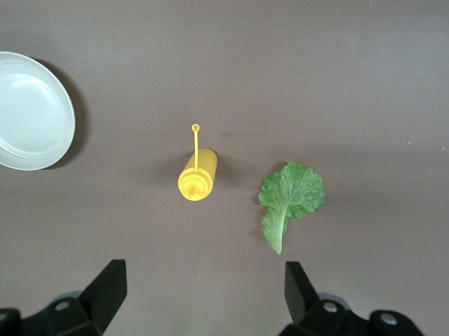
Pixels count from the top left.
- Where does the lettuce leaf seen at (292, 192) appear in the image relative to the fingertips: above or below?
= above
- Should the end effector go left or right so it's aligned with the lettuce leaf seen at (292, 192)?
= right
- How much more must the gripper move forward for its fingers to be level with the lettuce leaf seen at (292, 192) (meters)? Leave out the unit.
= 0.335
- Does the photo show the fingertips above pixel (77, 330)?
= yes
